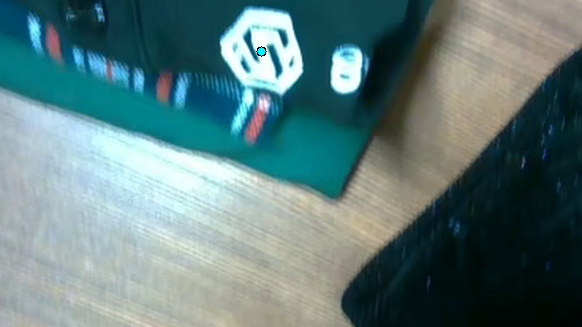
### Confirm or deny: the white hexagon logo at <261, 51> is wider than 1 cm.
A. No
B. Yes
B. Yes

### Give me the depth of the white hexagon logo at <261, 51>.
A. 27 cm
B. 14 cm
B. 14 cm

